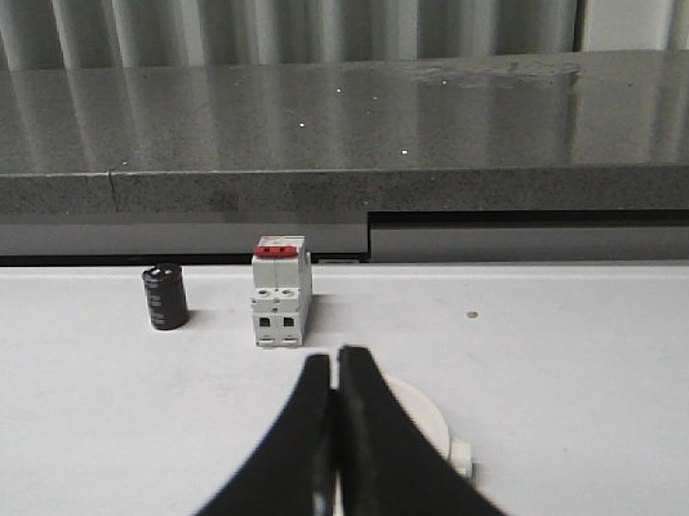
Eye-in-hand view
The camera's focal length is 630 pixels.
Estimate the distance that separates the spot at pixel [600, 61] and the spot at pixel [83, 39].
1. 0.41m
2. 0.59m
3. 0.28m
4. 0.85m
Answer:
4. 0.85m
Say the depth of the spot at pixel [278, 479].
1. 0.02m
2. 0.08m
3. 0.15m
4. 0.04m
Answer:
2. 0.08m
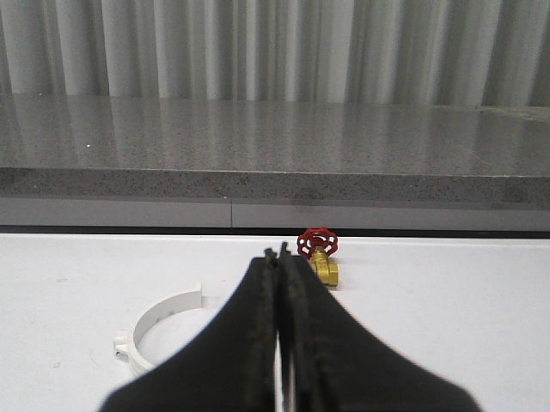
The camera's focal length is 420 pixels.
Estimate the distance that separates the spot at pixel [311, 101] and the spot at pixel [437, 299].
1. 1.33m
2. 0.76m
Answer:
2. 0.76m
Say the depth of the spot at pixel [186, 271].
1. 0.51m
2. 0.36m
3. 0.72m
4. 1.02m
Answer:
1. 0.51m
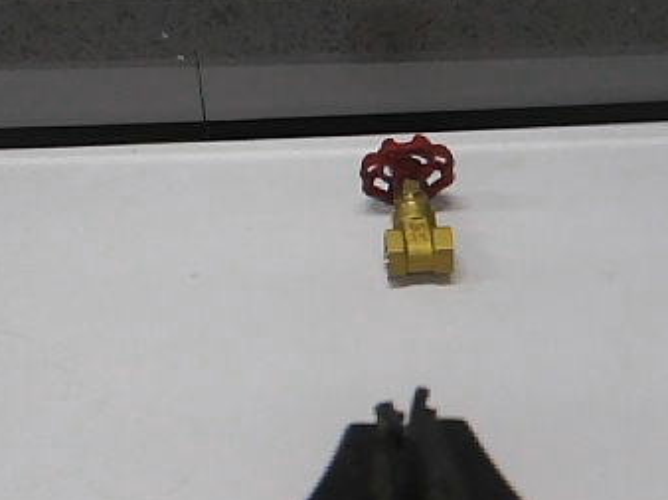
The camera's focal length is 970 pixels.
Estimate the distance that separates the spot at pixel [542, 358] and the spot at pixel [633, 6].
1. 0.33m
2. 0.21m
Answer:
2. 0.21m
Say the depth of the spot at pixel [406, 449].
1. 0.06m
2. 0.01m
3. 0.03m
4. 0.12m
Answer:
4. 0.12m
